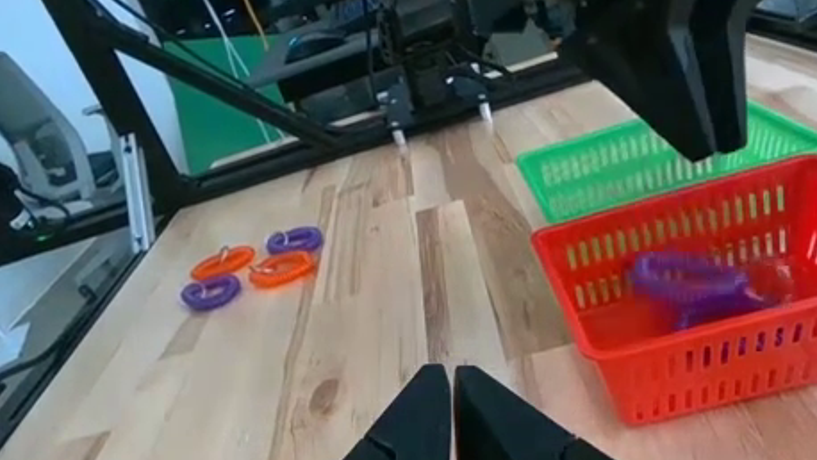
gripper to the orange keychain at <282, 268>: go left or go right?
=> Left for the orange keychain at <282, 268>.
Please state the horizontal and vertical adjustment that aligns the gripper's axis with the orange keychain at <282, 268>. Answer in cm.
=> The sideways and vertical offset from the gripper's axis to the orange keychain at <282, 268> is 11 centimeters to the left and 11 centimeters down.
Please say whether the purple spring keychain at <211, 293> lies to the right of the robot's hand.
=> No
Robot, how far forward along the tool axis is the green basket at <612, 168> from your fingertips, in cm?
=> About 31 centimeters along the axis.
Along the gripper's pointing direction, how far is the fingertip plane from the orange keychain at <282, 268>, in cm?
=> Close to 39 centimeters.
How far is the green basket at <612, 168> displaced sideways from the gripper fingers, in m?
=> 0.14 meters to the right.
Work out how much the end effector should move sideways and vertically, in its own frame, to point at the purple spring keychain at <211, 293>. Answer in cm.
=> You'd move 18 centimeters to the left and 13 centimeters down.
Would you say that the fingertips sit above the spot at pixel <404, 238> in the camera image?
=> No.
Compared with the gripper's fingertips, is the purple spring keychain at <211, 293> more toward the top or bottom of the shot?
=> The purple spring keychain at <211, 293> is closer to the top edge than the gripper's fingertips.
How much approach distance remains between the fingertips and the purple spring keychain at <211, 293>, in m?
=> It's 0.39 meters.
